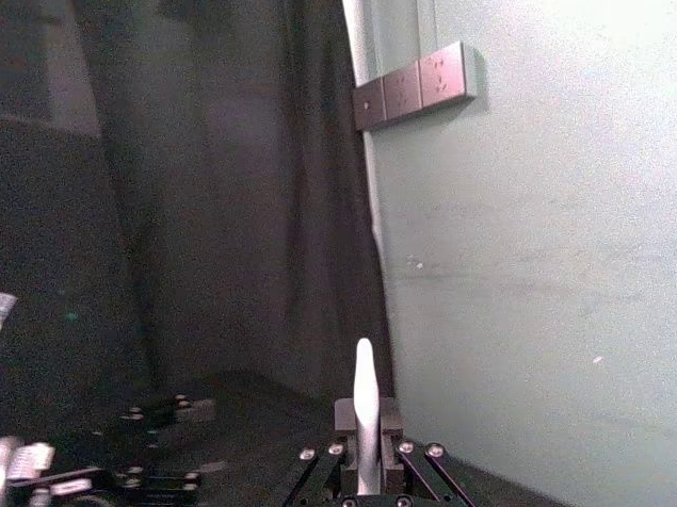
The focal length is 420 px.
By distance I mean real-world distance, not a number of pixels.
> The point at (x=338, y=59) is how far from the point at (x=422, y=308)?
Roughly 0.545 metres.
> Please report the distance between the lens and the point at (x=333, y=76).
Roughly 0.870 metres.
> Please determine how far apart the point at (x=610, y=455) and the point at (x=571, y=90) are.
Roughly 0.551 metres.
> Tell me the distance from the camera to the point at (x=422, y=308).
Roughly 0.859 metres.
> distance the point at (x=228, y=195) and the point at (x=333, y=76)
Roughly 0.330 metres.
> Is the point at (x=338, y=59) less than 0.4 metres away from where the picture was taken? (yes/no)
No.
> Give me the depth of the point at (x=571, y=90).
Roughly 0.607 metres.
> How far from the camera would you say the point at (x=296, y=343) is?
Roughly 0.890 metres.
